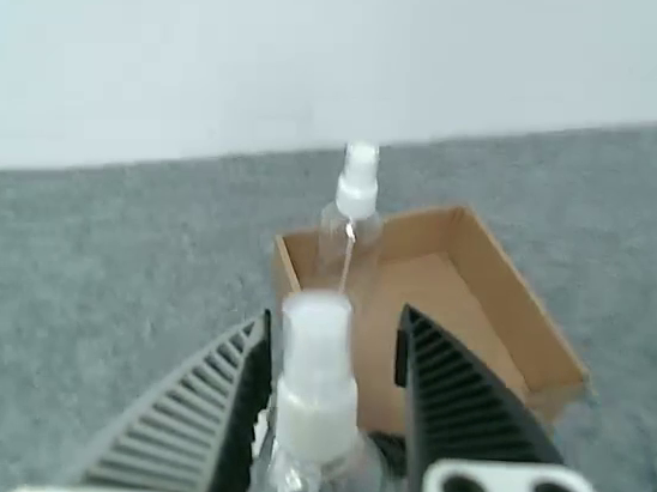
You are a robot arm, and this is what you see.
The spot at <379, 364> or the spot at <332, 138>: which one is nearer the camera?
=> the spot at <379, 364>
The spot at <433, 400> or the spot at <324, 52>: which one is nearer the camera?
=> the spot at <433, 400>
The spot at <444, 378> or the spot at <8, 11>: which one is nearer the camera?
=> the spot at <444, 378>
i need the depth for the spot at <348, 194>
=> 0.295 metres
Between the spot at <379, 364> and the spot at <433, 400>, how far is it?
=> 0.247 metres
